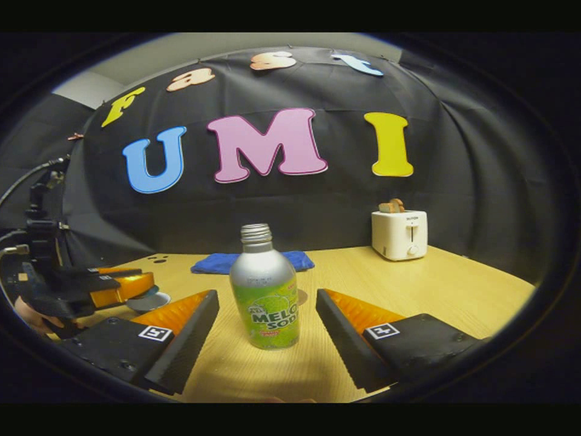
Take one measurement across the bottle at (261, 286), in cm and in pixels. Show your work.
Real size ≈ 6.4 cm
Opposite edges: (232, 291), (297, 282)
Size in the image = √((297 − 232)² + (291 − 282)²) = 66 px
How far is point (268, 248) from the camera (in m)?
0.18
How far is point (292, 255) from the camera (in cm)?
61.3
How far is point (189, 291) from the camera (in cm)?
41.8
